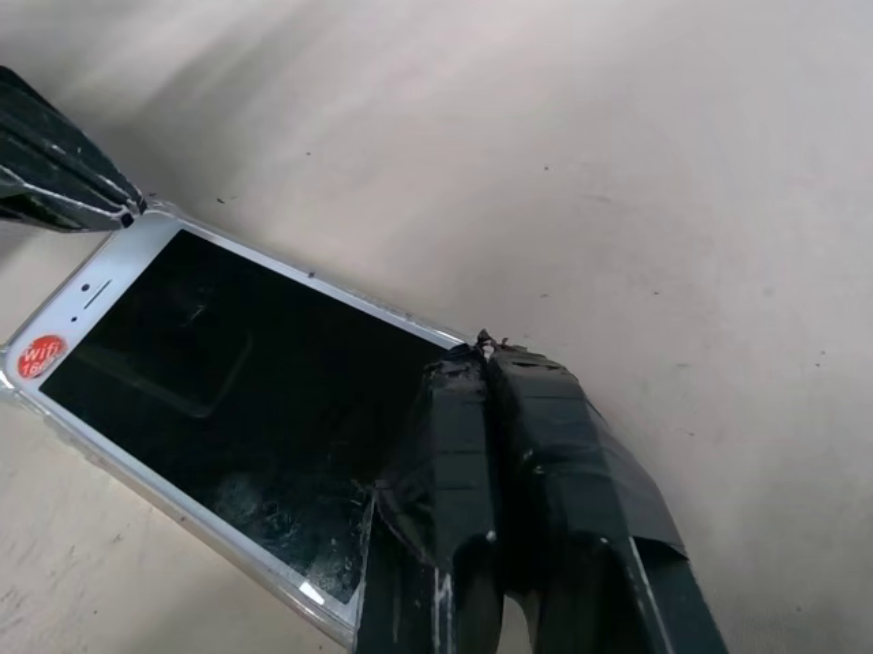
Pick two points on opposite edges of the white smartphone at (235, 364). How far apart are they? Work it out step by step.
True size ~ 5.5 cm
Opposite edges: (170, 514), (280, 263)
Apparent size = sqrt((280 - 170)**2 + (514 - 263)**2) = 274 px
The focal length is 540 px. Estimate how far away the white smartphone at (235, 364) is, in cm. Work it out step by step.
Depth = focal length * true size / apparent size = 540 * 5.5 / 274 = 10.8 cm
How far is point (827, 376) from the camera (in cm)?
9.5
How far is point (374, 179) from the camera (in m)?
0.130
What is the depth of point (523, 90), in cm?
13.9
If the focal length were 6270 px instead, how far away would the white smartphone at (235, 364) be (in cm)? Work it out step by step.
Depth = focal length * true size / apparent size = 6270 * 5.5 / 274 = 125.9 cm
